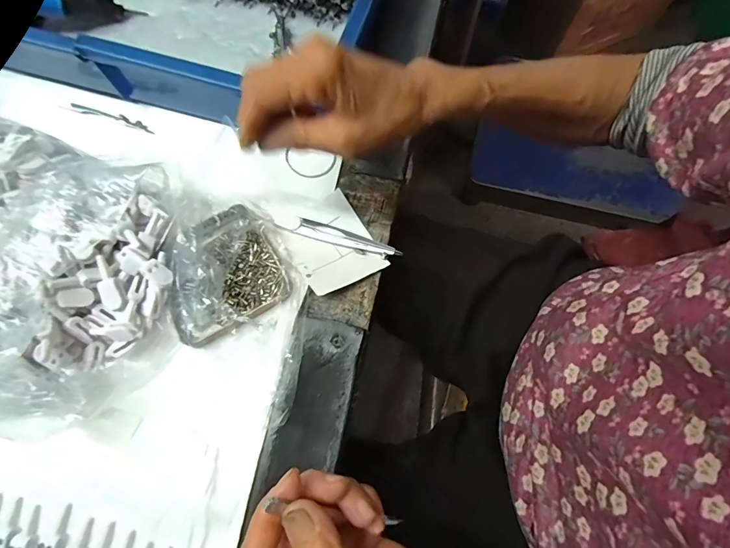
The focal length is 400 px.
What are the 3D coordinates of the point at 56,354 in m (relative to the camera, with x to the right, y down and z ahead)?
(-0.226, 0.059, 0.292)

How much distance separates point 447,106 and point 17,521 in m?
0.406

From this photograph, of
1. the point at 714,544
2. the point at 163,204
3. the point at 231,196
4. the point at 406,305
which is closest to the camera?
the point at 714,544

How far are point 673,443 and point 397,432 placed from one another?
678 millimetres

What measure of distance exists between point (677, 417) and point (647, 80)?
22.1cm

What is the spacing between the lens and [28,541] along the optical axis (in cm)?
27.4

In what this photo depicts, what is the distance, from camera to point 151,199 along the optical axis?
331 millimetres

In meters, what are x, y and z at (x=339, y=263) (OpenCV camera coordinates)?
(-0.021, -0.009, 0.337)

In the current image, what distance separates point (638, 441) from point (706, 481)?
0.109 feet

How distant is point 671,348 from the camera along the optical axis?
0.670 ft

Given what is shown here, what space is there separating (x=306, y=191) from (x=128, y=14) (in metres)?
0.297

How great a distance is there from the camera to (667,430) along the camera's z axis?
202 mm

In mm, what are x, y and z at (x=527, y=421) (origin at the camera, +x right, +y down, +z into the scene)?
(129, 118, 318)

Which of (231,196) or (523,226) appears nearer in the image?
(231,196)

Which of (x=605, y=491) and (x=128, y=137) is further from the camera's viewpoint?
(x=128, y=137)

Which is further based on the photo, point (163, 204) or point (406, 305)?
point (406, 305)

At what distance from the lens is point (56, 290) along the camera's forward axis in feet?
0.955

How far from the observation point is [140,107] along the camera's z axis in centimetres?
39.6

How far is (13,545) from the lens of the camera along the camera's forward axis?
0.895 feet

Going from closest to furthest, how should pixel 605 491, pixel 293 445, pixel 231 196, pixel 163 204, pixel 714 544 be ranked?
1. pixel 714 544
2. pixel 605 491
3. pixel 293 445
4. pixel 163 204
5. pixel 231 196

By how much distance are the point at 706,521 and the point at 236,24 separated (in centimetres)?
52.6

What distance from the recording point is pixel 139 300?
0.307 meters

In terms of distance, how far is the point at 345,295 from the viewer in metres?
0.334
